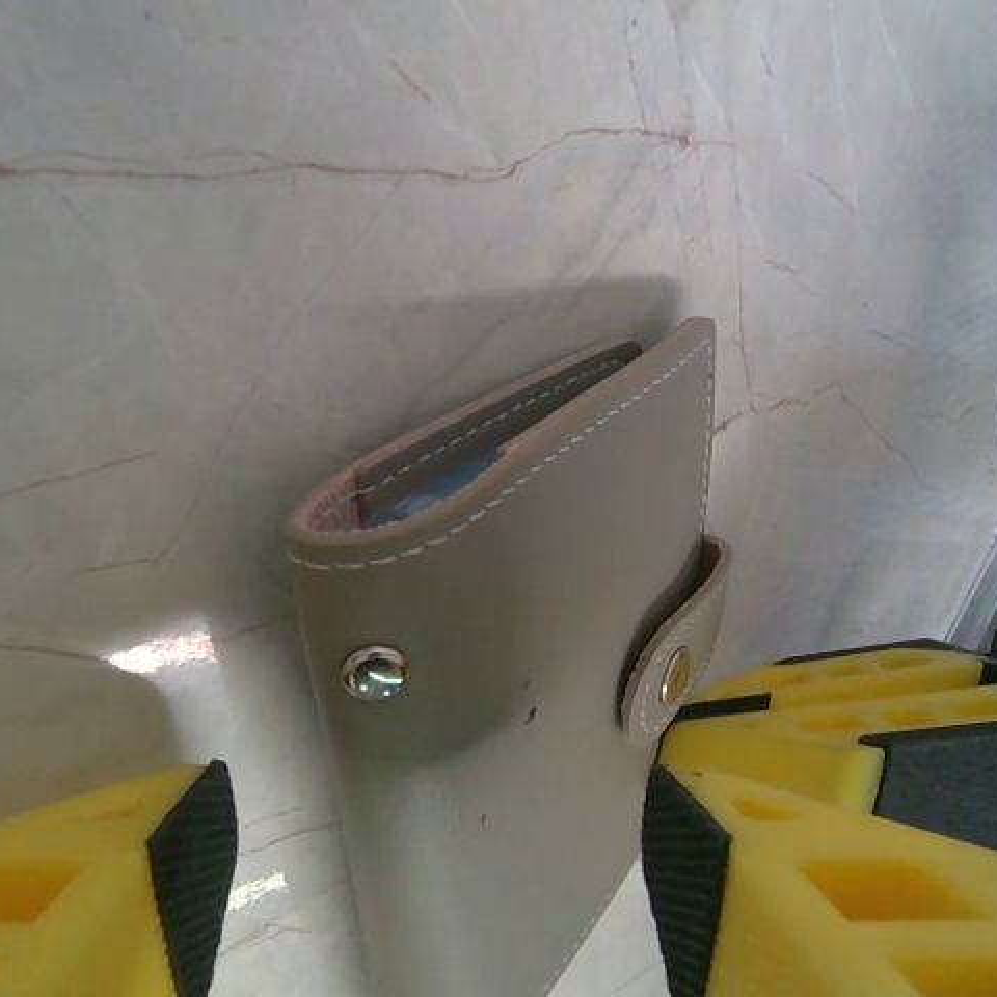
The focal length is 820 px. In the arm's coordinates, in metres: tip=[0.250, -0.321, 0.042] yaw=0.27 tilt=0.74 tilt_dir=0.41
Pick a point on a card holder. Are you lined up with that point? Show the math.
Card holder: at (507, 688)
Going straight down, the gripper lands at: (419, 794)
Offset right in the image ~ 0.014 m
Offset up in the image ~ 0.009 m
Image right, in the arm's axes = (cos(yaw), sin(yaw)) = (cos(0.27), sin(0.27)) = (0.964, 0.267)
Image up, in the arm's axes = (-sin(yaw), cos(yaw)) = (-0.267, 0.964)
Move = offset right * image right + offset up * image up = 0.014 * (0.964, 0.267) + 0.009 * (-0.267, 0.964) = (0.011, 0.012) m
Target = tip + move = (0.250, -0.321) + (0.011, 0.012) = (0.261, -0.309) m
Length of the move = sqrt(0.011**2 + 0.012**2) = 0.016 m
Lined up (within 0.02 m)? 0.016 < 0.02, so yes
